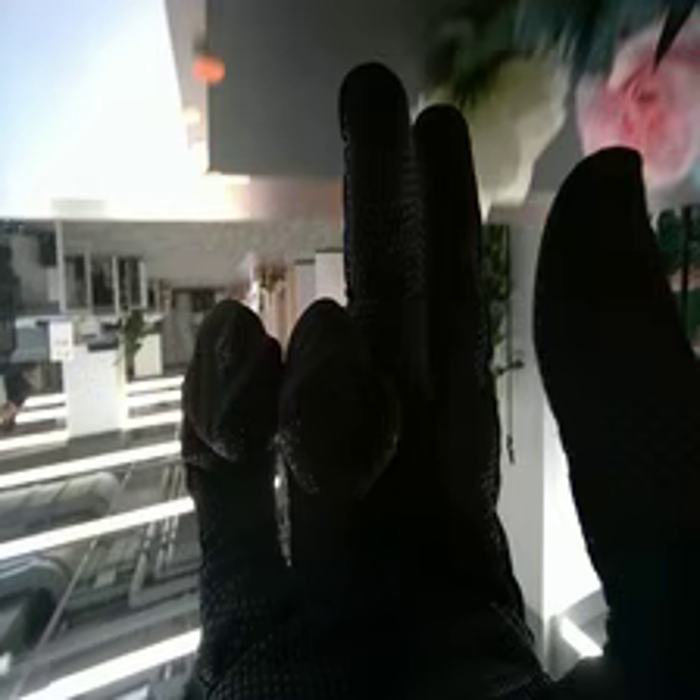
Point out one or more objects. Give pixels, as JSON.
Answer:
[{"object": "white flower", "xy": [520, 132]}]

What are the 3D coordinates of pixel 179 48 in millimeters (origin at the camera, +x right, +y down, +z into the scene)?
(-72, -70, 146)

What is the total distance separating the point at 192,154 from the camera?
22.9cm

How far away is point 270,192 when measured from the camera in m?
0.303

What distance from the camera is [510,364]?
120.37 inches

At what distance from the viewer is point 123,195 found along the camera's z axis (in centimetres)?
27.3

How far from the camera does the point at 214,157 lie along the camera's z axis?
9.37 inches

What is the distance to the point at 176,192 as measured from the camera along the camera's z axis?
283 millimetres

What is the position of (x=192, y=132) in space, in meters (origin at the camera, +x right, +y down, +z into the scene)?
(-0.094, -0.071, 0.205)

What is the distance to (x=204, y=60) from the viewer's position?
0.154 metres

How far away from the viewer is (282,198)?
1.051ft
